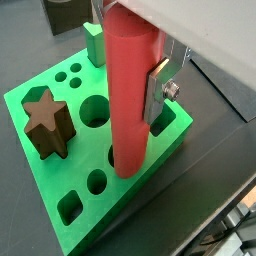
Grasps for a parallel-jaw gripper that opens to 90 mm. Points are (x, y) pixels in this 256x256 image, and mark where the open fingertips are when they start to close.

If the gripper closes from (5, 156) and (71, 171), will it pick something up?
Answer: No

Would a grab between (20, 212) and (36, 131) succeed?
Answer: No

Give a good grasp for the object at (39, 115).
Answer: [[24, 148], [76, 111]]

